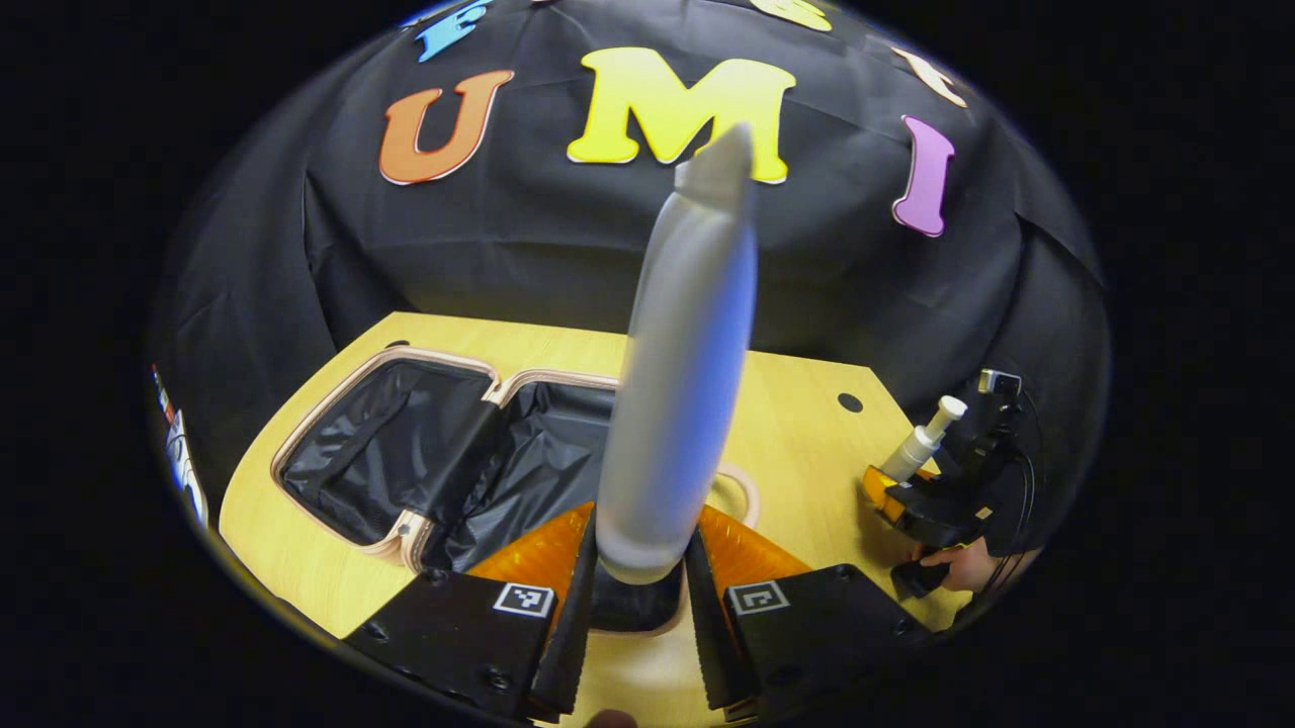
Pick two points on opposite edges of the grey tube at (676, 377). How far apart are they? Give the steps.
Real span ≈ 3.2 cm
Edge pixels: (623, 366), (738, 390)
Span in pixels = √((738 - 623)² + (390 - 366)²) = 117 px
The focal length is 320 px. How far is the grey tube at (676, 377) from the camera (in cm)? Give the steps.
Distance = focal length · real span / span in pixels = 320 · 3.2 / 117 = 8.8 cm
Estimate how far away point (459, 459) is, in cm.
25.7
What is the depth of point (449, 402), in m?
0.34
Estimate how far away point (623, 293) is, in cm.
55.3
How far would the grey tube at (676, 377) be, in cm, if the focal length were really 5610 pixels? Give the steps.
Distance = focal length · real span / span in pixels = 5610 · 3.2 / 117 = 153.4 cm
